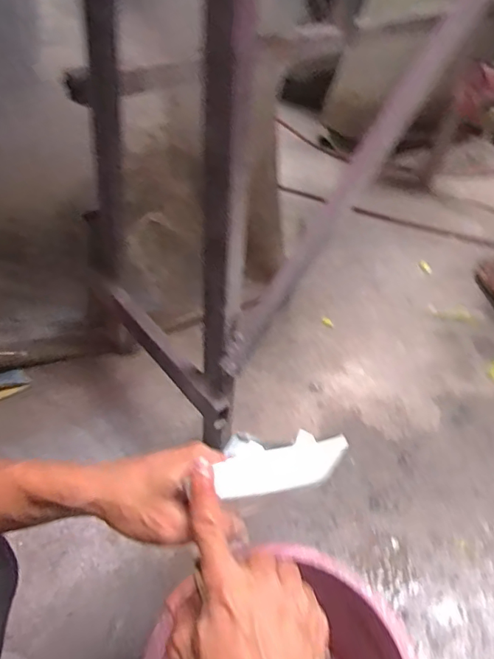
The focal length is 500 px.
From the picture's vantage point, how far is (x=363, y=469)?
922mm

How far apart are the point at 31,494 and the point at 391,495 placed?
68.8cm

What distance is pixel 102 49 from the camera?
727mm

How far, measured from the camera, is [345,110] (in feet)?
6.128

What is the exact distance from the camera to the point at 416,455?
3.129 feet

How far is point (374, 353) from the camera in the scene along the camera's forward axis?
115.9 cm

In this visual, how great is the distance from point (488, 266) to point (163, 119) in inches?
40.51

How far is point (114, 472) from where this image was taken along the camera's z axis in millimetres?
365

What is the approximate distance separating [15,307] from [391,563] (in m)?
0.903

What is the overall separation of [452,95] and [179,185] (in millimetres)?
1043

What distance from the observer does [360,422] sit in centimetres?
100.1

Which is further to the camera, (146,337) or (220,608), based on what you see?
(146,337)

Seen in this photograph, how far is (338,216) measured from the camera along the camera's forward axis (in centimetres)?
152.9

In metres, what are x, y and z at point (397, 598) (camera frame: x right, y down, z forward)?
(0.228, 0.406, 0.761)

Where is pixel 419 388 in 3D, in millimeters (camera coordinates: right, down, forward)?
(372, 127, 1089)

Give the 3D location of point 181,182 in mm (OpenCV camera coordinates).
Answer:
(-137, -309, 1058)

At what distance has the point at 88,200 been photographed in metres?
0.897

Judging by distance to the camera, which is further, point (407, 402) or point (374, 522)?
point (407, 402)

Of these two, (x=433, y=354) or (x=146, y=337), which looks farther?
(x=433, y=354)

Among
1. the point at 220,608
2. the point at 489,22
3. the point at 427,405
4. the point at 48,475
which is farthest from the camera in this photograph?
the point at 489,22

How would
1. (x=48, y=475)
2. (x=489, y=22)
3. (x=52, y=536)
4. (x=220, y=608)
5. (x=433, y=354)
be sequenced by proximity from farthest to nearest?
1. (x=489, y=22)
2. (x=433, y=354)
3. (x=52, y=536)
4. (x=48, y=475)
5. (x=220, y=608)

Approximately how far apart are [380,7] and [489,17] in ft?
1.139

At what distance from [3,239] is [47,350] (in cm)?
25.6
